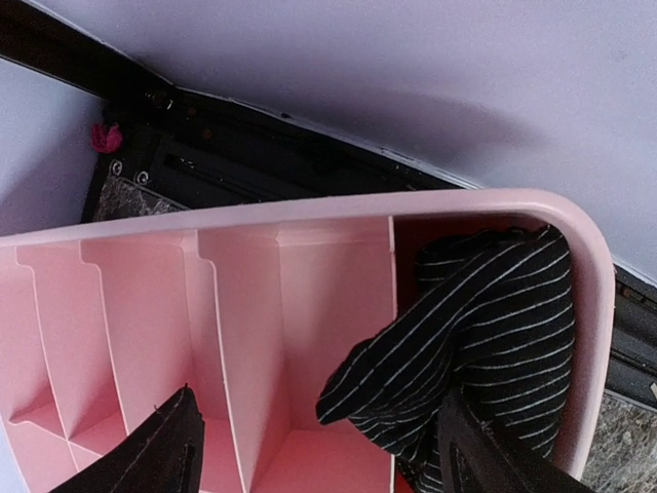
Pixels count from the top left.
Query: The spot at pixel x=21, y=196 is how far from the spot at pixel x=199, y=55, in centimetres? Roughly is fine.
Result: 16cm
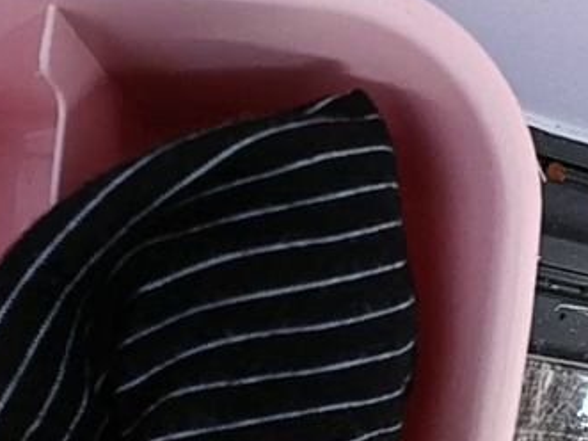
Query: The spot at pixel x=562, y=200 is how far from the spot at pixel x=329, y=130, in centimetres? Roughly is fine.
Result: 14cm
